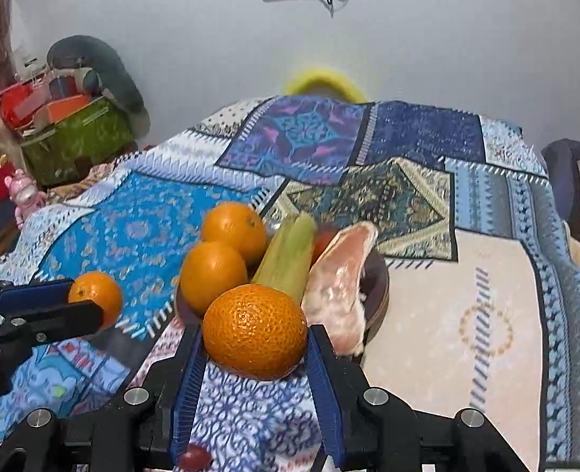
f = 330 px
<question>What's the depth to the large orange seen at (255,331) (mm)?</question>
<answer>103 mm</answer>
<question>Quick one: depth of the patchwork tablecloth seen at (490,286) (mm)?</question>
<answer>270 mm</answer>
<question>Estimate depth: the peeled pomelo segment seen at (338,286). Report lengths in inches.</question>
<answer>9.1 in</answer>
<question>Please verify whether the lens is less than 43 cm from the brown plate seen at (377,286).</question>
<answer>Yes</answer>
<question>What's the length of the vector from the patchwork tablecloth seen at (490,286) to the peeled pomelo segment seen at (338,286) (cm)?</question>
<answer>16.3 cm</answer>
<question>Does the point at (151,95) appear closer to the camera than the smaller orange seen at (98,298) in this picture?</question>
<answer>No</answer>
